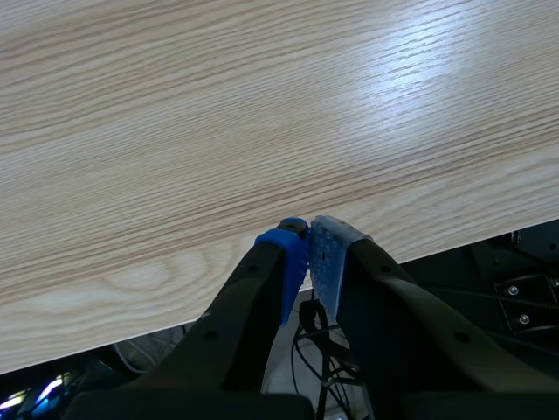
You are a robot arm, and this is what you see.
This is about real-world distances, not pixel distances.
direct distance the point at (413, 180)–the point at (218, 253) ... 10.6 centimeters
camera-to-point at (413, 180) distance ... 17.4 centimeters
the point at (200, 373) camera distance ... 5.7 centimeters
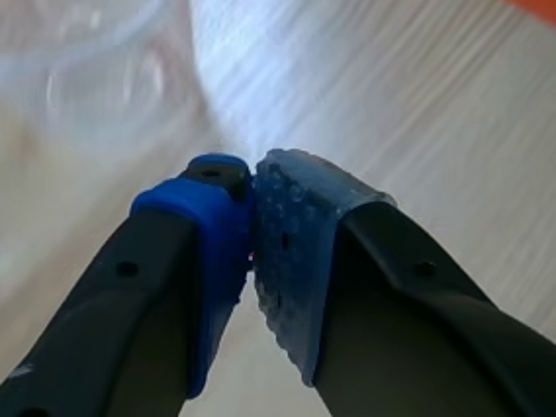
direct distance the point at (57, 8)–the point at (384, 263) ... 28.6 centimeters
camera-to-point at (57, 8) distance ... 33.6 centimeters
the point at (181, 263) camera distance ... 9.5 centimeters
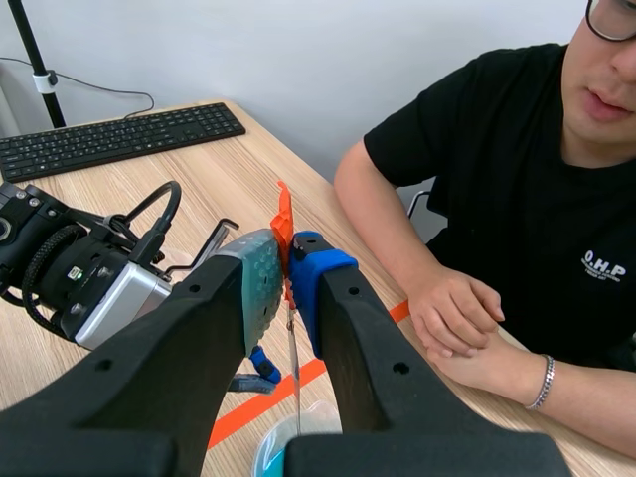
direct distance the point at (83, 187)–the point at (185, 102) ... 37.7 centimeters
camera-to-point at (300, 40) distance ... 79.3 centimeters
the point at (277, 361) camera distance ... 44.8 centimeters
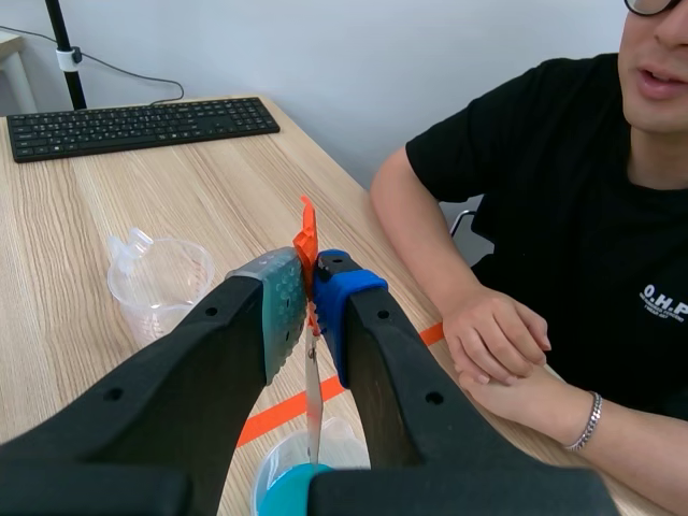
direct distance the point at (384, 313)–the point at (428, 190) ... 54.4 centimeters
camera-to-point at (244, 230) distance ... 58.3 centimeters
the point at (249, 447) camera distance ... 37.7 centimeters
